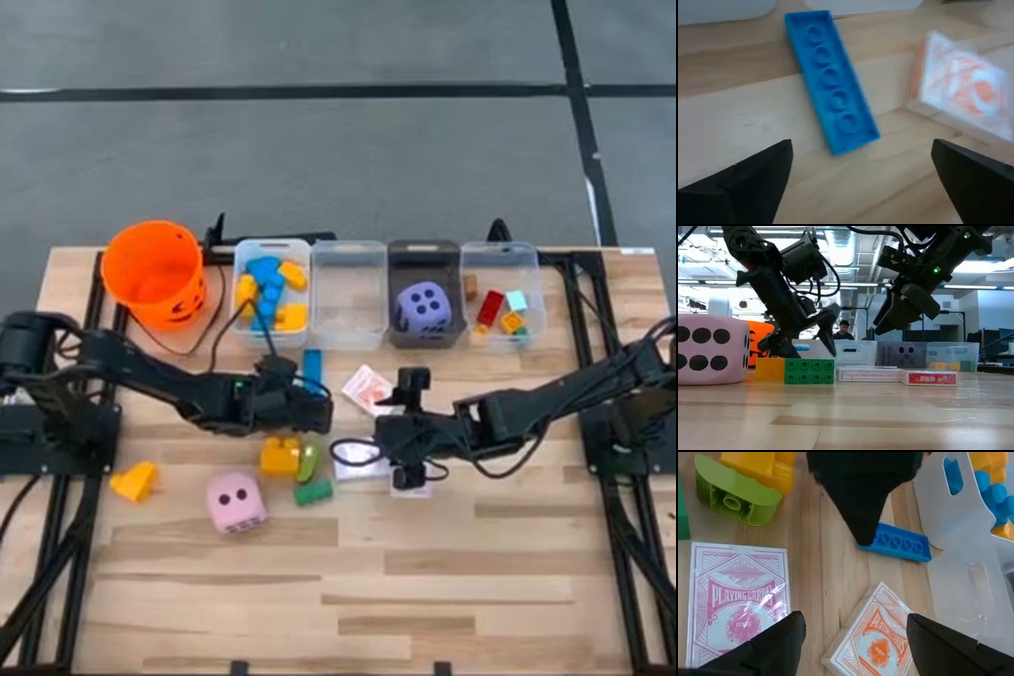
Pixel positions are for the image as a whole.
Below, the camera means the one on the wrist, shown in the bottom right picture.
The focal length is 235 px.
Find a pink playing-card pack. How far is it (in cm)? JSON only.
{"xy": [738, 601], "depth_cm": 15.7}
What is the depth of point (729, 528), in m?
0.19
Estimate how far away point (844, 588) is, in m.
0.22
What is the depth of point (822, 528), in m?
0.23
